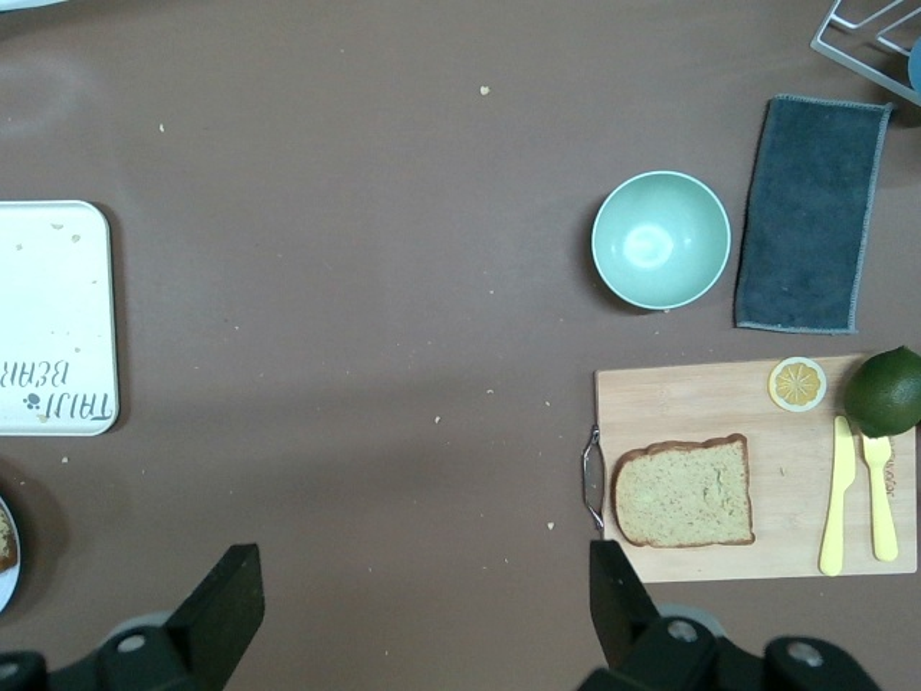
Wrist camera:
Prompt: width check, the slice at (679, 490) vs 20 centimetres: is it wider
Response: Nope

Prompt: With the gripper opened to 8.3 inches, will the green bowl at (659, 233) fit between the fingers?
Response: Yep

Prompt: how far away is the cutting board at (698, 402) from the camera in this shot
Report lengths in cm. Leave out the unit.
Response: 59

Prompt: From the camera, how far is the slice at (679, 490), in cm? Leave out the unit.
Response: 59

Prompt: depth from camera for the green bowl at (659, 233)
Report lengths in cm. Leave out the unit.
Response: 58

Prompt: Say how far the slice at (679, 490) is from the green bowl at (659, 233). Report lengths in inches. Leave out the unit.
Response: 11

